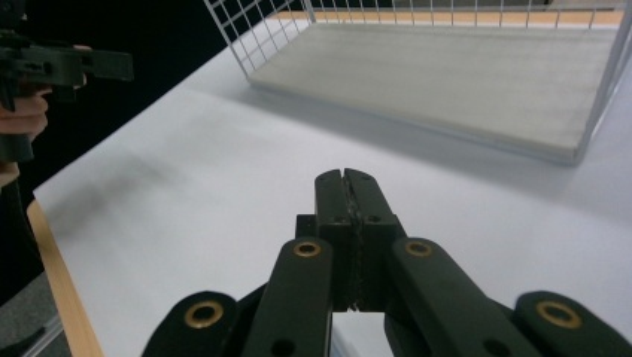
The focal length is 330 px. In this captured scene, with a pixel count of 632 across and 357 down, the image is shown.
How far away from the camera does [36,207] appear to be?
1.458ft

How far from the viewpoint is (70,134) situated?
904mm

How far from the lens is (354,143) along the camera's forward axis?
320 millimetres

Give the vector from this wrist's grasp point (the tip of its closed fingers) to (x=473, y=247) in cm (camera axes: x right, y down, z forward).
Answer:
(9.7, 4.0, 10.3)

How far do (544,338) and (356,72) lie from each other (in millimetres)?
360

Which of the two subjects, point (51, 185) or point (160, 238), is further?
point (51, 185)

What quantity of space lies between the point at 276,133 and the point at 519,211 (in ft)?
0.83

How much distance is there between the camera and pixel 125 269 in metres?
0.31

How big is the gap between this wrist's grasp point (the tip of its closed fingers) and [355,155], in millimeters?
200

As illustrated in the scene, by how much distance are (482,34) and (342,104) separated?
0.17 m

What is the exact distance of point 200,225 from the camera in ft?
1.04

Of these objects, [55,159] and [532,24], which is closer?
[532,24]

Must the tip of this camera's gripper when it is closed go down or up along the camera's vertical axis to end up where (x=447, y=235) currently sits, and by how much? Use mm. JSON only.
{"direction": "down", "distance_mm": 34}

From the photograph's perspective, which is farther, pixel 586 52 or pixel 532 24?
pixel 532 24

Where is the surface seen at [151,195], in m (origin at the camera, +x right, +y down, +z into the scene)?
(-0.191, 0.020, 0.377)

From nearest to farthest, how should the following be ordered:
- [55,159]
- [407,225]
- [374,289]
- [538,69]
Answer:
[374,289] < [407,225] < [538,69] < [55,159]

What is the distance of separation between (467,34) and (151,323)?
41.7 centimetres

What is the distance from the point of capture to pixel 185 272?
0.28 m

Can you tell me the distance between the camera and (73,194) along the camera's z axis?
435mm

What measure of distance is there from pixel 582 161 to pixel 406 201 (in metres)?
0.12

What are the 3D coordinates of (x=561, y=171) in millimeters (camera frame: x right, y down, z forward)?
(175, -4, 229)

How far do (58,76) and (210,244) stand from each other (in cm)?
17.6

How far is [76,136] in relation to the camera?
0.91 m

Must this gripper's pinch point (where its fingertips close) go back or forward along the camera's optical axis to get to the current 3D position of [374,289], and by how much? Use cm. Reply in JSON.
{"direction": "back", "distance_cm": 3.7}

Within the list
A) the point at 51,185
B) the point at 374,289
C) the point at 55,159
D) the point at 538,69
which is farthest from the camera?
the point at 55,159

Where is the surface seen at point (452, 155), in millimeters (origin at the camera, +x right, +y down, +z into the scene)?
(114, -19, 270)

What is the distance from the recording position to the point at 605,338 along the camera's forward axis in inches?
1.87
